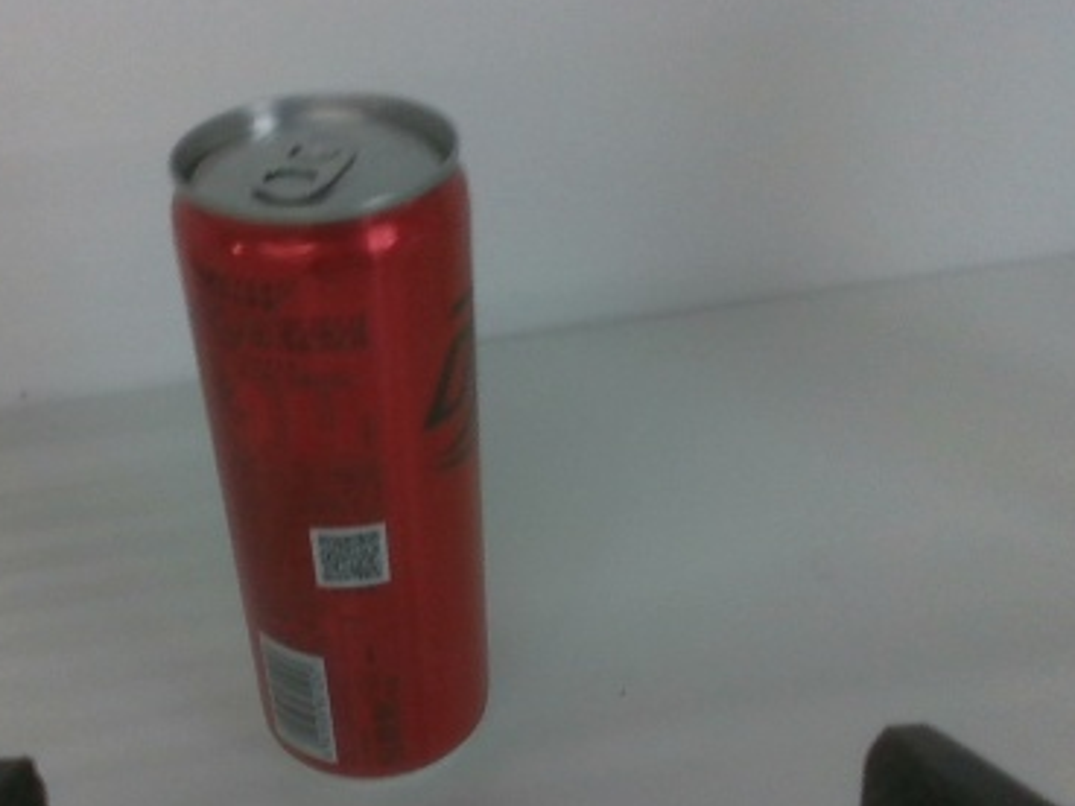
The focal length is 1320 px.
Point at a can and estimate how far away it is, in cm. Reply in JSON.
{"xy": [343, 436], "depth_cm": 23.8}
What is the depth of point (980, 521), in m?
0.386
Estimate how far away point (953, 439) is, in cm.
41.8
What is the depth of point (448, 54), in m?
0.420
